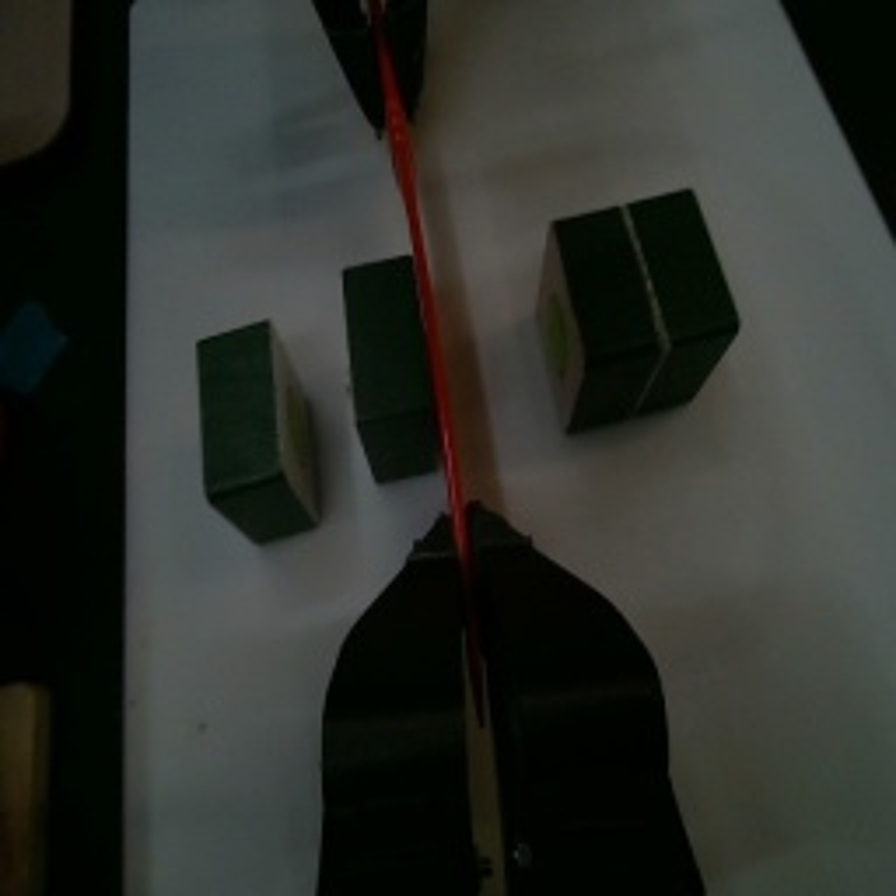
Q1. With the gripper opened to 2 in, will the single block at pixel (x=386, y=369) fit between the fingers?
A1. yes

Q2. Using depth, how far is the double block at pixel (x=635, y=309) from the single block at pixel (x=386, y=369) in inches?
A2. 2.6 in

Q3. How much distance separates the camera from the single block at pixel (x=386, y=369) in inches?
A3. 5.6 in

